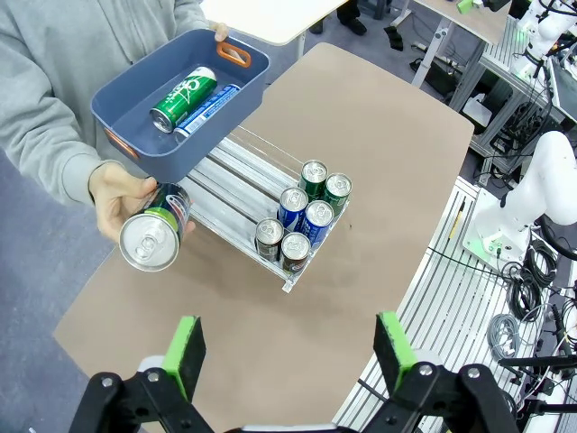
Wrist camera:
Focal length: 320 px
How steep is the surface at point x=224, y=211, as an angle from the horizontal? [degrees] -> 1 deg
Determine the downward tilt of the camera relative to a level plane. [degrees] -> 66 deg
